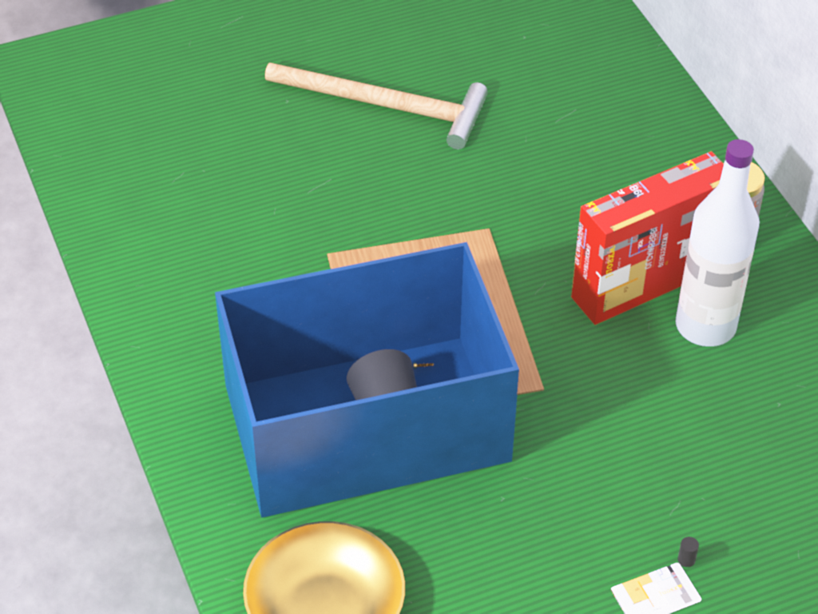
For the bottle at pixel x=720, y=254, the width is 0.07 m.
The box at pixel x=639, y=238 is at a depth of 2.18 m.
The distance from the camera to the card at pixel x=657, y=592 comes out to 2.00 m.
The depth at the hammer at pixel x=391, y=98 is 2.51 m.
